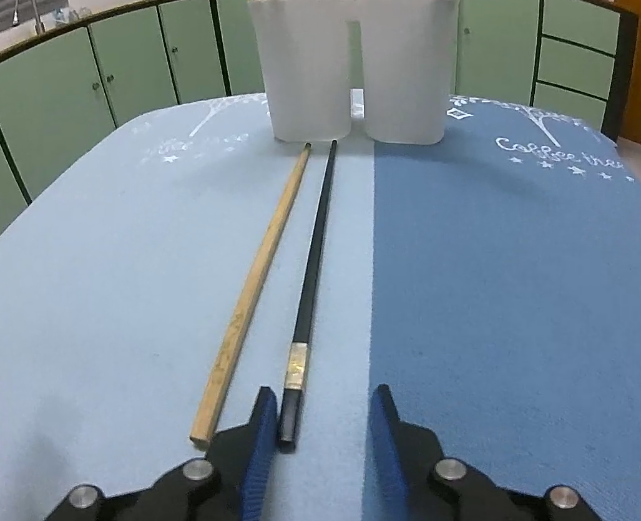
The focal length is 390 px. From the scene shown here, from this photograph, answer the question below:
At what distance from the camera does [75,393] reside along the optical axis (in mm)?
134

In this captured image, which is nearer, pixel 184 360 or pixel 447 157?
pixel 184 360

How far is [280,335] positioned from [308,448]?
0.050 meters

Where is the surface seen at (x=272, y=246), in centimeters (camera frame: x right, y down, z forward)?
(-2.4, -0.7, 19.2)

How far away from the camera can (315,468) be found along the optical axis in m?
0.107

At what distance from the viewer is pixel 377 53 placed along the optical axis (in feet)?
0.813

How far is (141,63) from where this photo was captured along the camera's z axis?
1442 mm

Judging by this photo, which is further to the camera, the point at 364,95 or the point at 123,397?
the point at 364,95

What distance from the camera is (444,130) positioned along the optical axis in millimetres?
308

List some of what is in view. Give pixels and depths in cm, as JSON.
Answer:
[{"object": "white holder", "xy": [316, 65], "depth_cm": 25.7}, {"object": "dark blue mat", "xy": [540, 303], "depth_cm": 15.3}, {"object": "black chopstick", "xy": [312, 277], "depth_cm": 17.2}, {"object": "light blue mat", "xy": [104, 303], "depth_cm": 17.6}, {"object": "wooden chopstick", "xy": [254, 284], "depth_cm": 16.8}]

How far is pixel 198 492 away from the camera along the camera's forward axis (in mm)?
67

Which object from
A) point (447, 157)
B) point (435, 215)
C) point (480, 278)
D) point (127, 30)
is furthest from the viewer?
point (127, 30)

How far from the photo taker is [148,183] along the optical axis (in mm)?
277

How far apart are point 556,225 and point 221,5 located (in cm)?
221.6

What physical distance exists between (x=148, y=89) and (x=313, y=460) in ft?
6.074

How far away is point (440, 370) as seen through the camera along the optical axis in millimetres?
132

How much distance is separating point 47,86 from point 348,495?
1582 millimetres

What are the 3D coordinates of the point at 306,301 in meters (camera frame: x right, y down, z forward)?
(-0.006, 0.017, 0.161)
